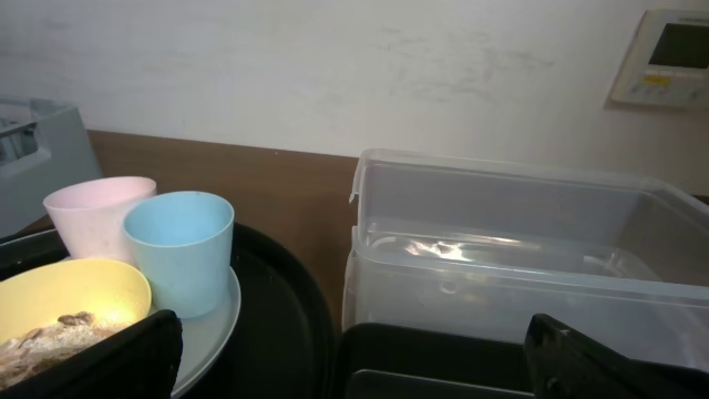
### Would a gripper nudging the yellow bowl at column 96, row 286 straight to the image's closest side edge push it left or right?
left

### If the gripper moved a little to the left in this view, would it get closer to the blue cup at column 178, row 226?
yes

